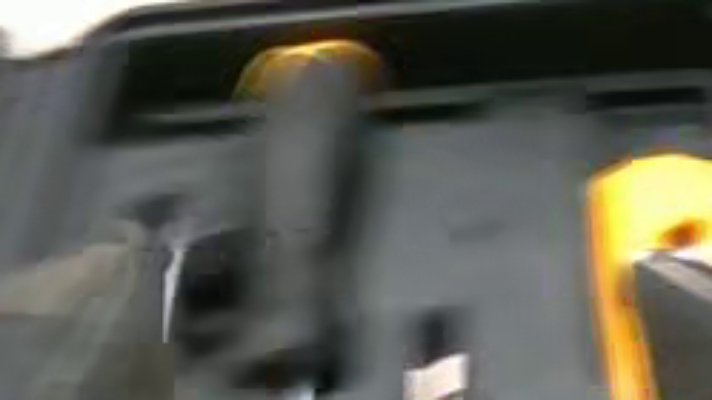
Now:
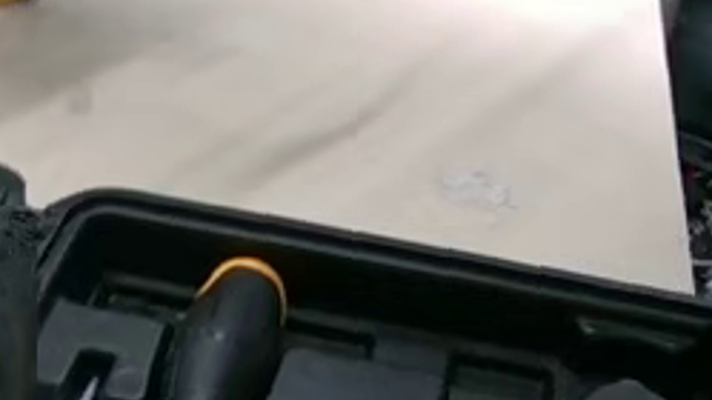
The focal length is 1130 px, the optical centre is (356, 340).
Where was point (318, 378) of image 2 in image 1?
[427, 156]
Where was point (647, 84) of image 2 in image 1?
out of view
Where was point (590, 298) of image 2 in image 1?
out of view
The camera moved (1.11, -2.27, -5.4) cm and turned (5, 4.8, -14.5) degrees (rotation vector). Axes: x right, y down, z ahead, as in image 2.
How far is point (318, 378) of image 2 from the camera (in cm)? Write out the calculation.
In image 1: (427, 156)
Lens distortion: small
With the camera's turn undone = (427, 156) rotated by (-5, -4.8, 14.5) degrees = (364, 267)
Shift in y = 267 - 378 = -111 px
Pixels from centre = 267 - 340 = -73 px
Depth = (focal length * move down - pixels from centre * move ahead) / shift = (1130 * (-2.27) - (-73) * (-5.4)) / (-111) = (-2565.1 - 394.2) / (-111) = -2959.3 / (-111) = 26.7 cm
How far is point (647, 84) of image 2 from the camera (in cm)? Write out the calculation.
In image 1: out of view, so can't triangulate
Estimated depth: about 44.8 cm
